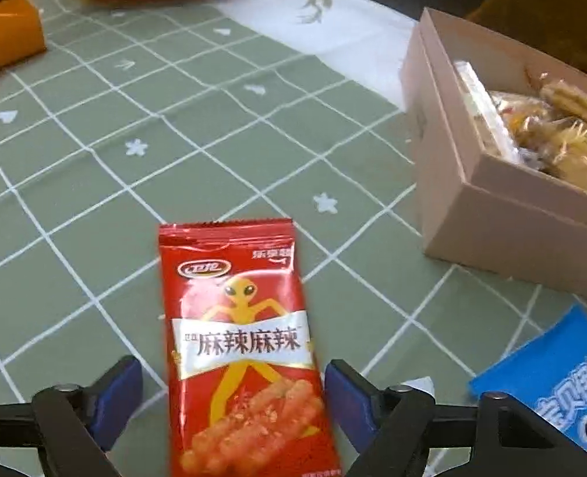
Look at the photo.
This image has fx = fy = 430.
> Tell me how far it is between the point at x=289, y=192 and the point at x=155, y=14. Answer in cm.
26.0 cm
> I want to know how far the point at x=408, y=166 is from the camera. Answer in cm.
26.7 cm
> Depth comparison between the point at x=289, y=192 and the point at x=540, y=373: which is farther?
the point at x=289, y=192
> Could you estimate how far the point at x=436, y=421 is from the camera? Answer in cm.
8.7 cm
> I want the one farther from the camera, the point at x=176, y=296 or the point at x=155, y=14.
the point at x=155, y=14
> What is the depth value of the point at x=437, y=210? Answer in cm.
21.3 cm
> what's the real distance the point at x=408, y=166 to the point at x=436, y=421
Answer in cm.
20.3 cm
